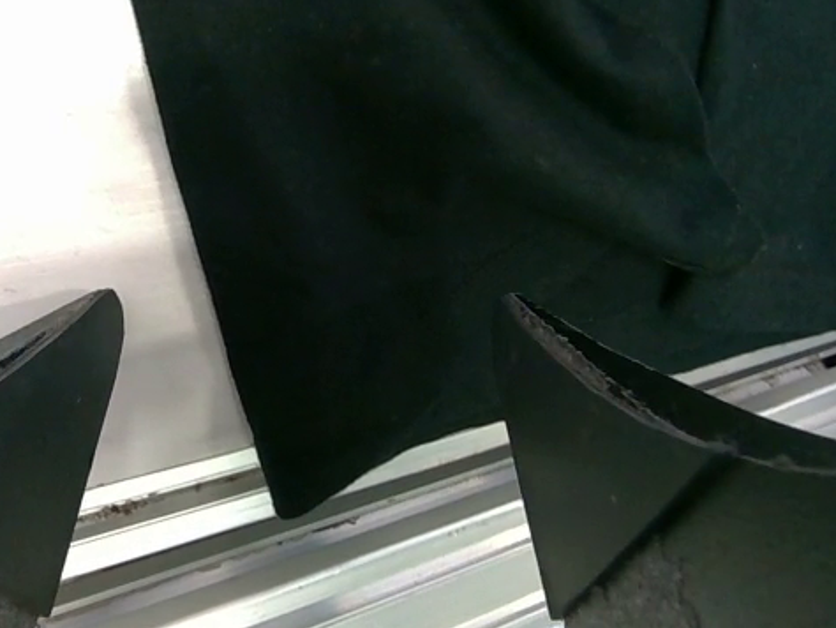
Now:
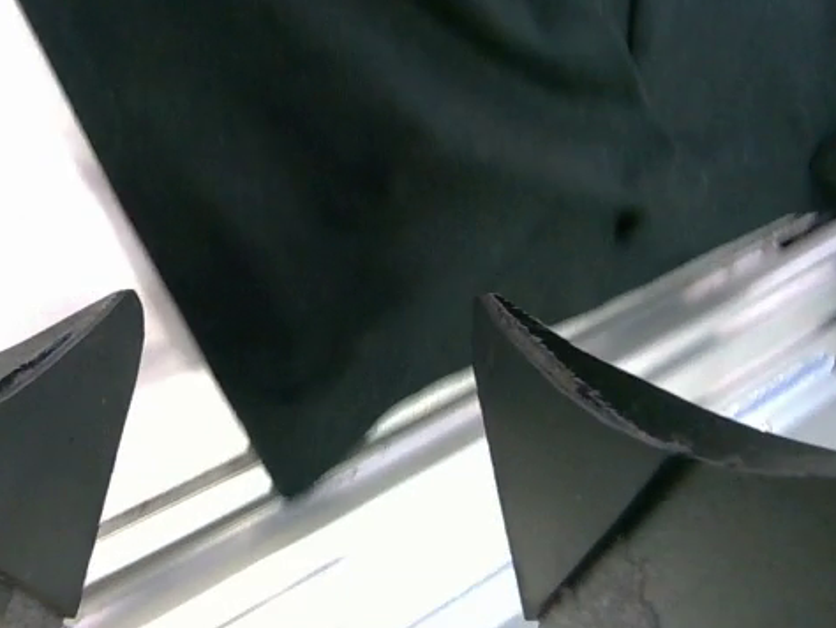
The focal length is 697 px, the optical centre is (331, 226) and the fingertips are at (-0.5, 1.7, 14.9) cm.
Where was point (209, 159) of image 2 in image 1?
[268, 126]
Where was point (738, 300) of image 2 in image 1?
[778, 412]
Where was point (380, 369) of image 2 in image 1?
[404, 387]
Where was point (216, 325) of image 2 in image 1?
[243, 314]
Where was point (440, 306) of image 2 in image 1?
[473, 341]
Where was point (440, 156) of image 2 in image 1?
[498, 160]
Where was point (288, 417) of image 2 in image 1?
[300, 432]
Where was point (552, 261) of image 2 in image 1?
[593, 316]
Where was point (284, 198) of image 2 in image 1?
[334, 185]
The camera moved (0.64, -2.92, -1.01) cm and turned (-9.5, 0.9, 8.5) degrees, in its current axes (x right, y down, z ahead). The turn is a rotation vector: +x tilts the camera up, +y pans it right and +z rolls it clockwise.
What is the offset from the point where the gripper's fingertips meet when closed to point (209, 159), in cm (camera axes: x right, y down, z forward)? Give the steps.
In image 1: (268, 126)
Lens distortion: small
Corrected for the turn = (268, 126) rotated by (9.5, -0.9, -8.5) degrees = (231, 16)
Shift in y = 16 - 159 = -143 px
Pixels from centre = 16 - 226 = -210 px
Depth = (focal length * move down - pixels from centre * move ahead) / shift = (697 * (-2.92) - (-210) * (-1.01)) / (-143) = (-2035.24 - 212.1) / (-143) = -2247.34 / (-143) = 15.7 cm
Right of the camera = (x - centre x) * depth / focal length = (209 - 331) * 15.7 / 697 = -2.7 cm
Down from the camera = (y - centre y) * depth / focal length = (159 - 226) * 15.7 / 697 = -1.5 cm
Offset = (right, down, depth) - fingertips = (-2.7, -1.5, 15.7) - (-0.5, 1.7, 14.9) = (-2.2, -3.2, 0.8) cm
Between the fingers? no
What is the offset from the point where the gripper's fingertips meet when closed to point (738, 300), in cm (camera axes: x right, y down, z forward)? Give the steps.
In image 1: (778, 412)
Lens distortion: small
Corrected for the turn = (778, 412) rotated by (9.5, -0.9, -8.5) degrees = (767, 227)
Shift in y = 227 - 300 = -73 px
Pixels from centre = 227 - 226 = 1 px
Depth = (focal length * move down - pixels from centre * move ahead) / shift = (697 * (-2.92) - 1 * (-1.01)) / (-73) = (-2035.24 - (-1.01)) / (-73) = -2034.23 / (-73) = 27.9 cm
Right of the camera ~ 16.5 cm
Down from the camera ~ 3.0 cm
Offset = (right, down, depth) - fingertips = (16.5, 3.0, 27.9) - (-0.5, 1.7, 14.9) = (17.0, 1.3, 13.0) cm
Between the fingers? no
